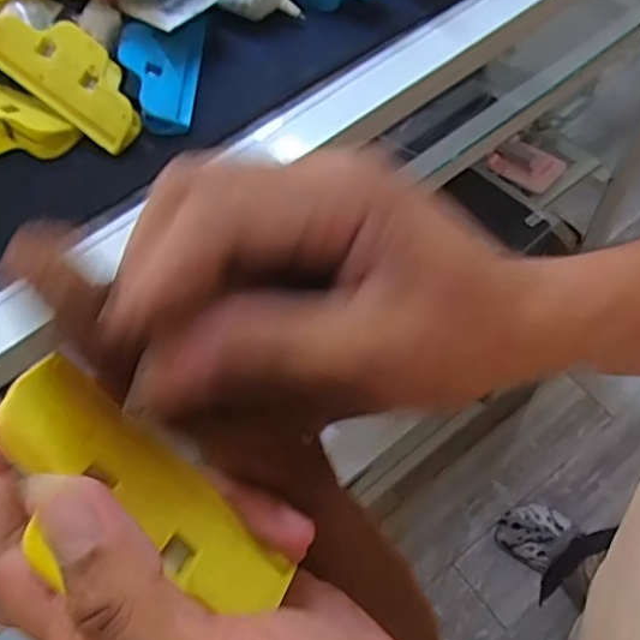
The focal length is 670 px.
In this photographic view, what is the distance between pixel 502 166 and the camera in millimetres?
917

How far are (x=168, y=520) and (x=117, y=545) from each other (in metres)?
0.03

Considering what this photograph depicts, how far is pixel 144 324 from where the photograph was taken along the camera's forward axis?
0.17 metres

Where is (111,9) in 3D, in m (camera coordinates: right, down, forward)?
(-0.128, -0.192, 0.433)

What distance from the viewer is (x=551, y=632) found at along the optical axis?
1.21m

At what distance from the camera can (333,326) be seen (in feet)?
0.60

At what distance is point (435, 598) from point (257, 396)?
3.964 ft

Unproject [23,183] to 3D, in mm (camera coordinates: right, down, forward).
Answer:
(-175, -81, 420)

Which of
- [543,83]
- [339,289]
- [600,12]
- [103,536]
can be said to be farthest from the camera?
[543,83]

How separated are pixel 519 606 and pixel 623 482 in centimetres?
32.0

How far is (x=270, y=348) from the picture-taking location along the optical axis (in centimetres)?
18.1

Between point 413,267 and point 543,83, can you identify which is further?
point 543,83

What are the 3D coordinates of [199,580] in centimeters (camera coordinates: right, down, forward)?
(-3.3, 7.4, 19.2)

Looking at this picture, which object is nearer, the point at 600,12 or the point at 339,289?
the point at 339,289

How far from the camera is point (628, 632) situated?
12.22 inches

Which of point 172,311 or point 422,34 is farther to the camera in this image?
point 422,34

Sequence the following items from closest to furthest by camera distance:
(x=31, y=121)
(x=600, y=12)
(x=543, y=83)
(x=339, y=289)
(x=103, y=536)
(x=103, y=536), (x=339, y=289), (x=31, y=121), (x=600, y=12), (x=543, y=83)

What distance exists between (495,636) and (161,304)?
1.26m

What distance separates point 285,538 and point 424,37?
351mm

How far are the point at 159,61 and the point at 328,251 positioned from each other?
29.3 cm

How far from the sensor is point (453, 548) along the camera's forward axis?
1283mm

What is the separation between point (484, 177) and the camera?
912mm

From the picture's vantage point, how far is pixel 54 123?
1.363 ft
